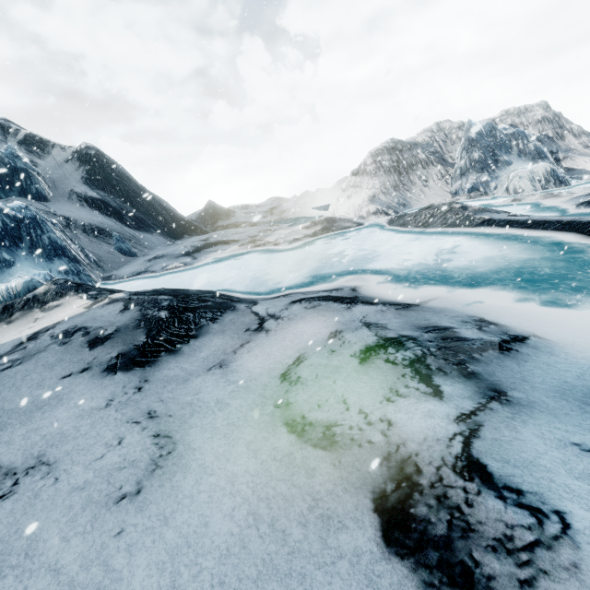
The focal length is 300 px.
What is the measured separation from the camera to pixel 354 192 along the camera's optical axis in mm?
22922

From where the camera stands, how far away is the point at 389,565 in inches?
73.8

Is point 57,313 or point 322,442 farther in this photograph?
point 57,313

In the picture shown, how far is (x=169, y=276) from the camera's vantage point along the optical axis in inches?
607

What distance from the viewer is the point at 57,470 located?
323cm

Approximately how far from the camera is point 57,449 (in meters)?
3.55

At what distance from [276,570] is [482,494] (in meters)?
1.53

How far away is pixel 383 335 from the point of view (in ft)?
14.7

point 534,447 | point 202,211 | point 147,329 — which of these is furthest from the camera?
point 202,211

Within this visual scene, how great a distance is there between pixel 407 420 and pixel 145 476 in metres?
2.68

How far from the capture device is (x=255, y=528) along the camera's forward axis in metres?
2.34

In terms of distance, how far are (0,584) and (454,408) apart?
13.2 ft

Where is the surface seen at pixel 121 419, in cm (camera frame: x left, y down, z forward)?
(231, 166, 392)

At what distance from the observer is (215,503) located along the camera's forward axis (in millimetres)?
2619

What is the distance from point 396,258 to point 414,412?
8.47m

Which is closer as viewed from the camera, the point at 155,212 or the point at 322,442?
the point at 322,442

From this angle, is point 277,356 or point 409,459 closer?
point 409,459

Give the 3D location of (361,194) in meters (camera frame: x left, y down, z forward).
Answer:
(-5.03, -7.59, 22.19)

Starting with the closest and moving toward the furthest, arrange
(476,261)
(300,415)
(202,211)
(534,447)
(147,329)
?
(534,447) → (300,415) → (147,329) → (476,261) → (202,211)

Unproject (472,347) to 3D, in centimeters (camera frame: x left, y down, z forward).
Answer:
(-237, 69, 393)

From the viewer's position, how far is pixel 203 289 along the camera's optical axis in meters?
11.8

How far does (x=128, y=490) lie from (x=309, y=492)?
1.80 metres

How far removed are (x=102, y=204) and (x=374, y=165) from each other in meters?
22.5
